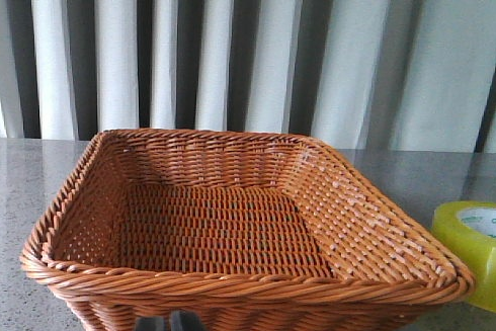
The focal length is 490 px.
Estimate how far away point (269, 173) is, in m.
0.553
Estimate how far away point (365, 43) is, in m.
0.701
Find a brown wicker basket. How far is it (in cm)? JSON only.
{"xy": [256, 232], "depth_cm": 44.6}
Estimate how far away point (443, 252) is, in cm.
28.7
